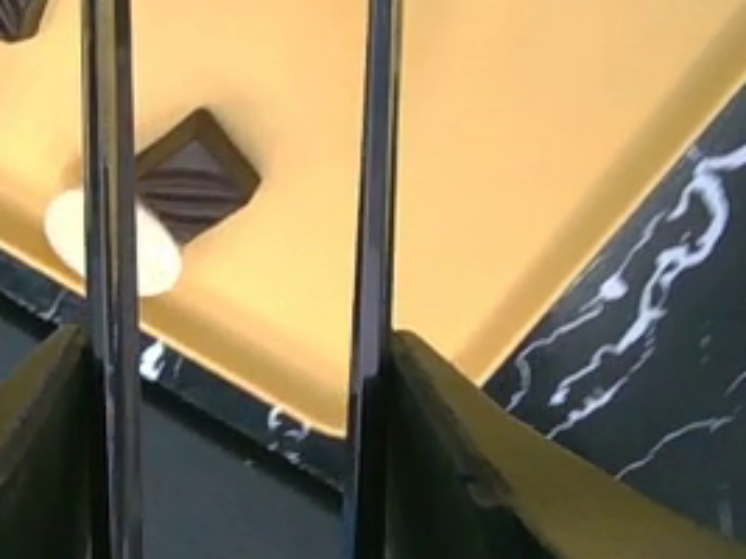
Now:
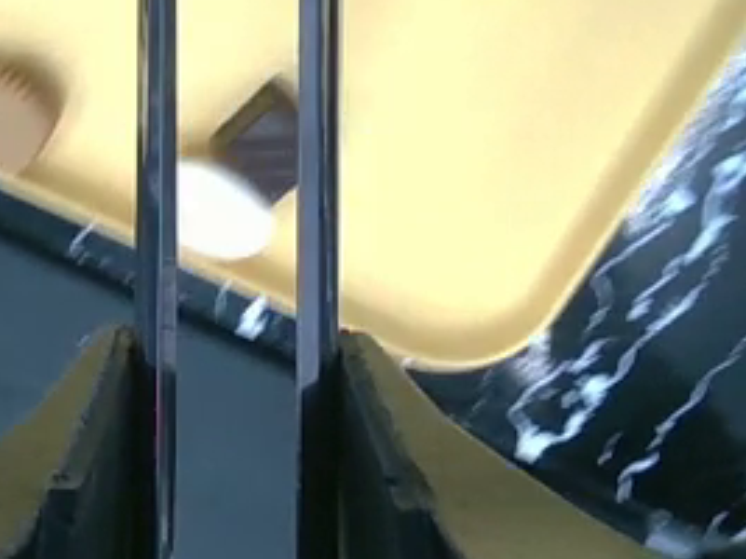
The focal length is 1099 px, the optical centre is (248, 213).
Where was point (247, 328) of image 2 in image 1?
[146, 370]
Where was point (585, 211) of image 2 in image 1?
[523, 281]
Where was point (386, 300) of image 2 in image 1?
[296, 357]
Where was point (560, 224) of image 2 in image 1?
[488, 298]
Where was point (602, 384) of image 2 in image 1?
hidden
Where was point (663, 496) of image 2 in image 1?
out of view
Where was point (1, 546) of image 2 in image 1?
on the gripper
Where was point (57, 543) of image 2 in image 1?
on the gripper
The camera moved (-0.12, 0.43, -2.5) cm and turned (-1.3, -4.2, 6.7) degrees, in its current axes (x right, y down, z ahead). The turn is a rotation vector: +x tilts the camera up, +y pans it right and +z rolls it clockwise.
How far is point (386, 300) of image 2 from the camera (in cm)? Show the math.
Match in image 1: (296, 357)
Lens distortion: small
With the camera's turn undone = (296, 357) rotated by (1.3, 4.2, -6.7) degrees = (392, 321)
Parallax in y = 321 − 300 = 21 px
Pixels from centre = 321 − 213 = 108 px
Depth = (focal length × move down − pixels from centre × move ahead) / parallax = (1099 × 0.43 − 108 × (-2.5)) / 21 = (472.57 − (-270)) / 21 = 742.57 / 21 = 35.4 cm
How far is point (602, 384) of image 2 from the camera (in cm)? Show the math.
Match in image 1: hidden, so can't triangulate
Estimated depth ≈ 35.7 cm
